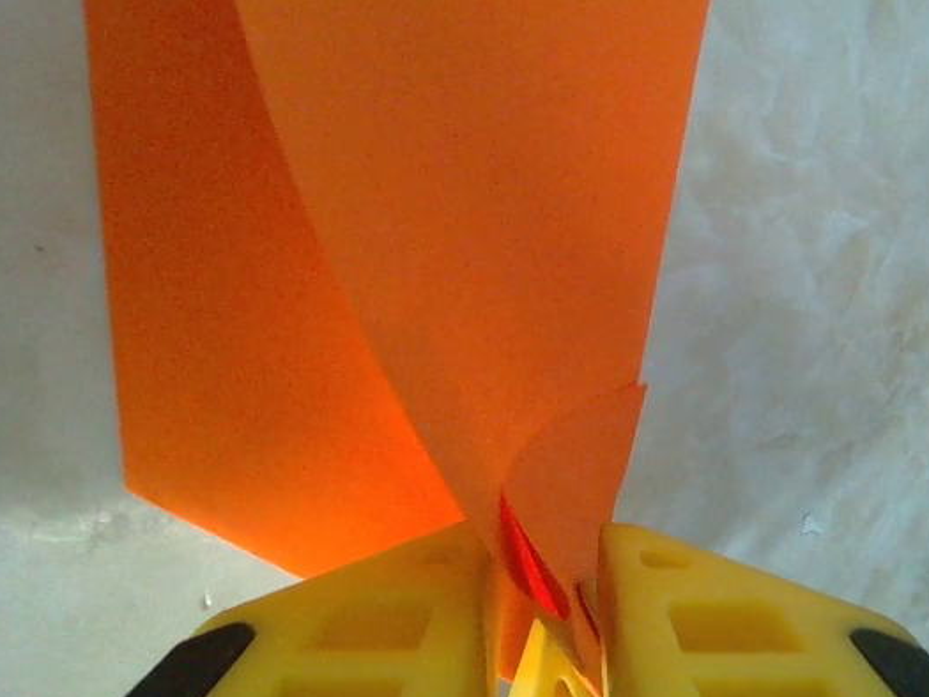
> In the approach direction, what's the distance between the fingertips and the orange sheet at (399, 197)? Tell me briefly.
Roughly 3 cm.
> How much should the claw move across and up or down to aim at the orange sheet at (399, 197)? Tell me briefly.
It needs 2 cm left and 4 cm up.
